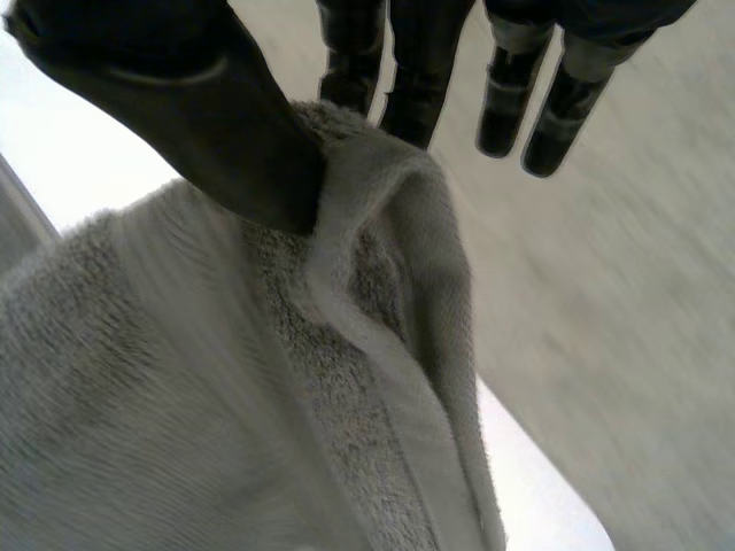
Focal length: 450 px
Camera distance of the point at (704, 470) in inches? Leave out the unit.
20.2
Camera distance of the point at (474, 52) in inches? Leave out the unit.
23.0
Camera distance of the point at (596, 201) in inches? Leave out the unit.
21.1
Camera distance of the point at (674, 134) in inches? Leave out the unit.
19.4
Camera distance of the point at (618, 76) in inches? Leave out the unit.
20.1
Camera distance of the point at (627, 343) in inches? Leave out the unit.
21.2
